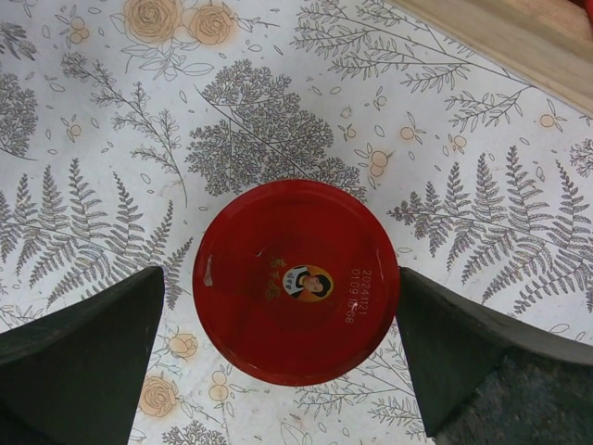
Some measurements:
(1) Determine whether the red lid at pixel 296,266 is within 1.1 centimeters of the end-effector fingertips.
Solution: No.
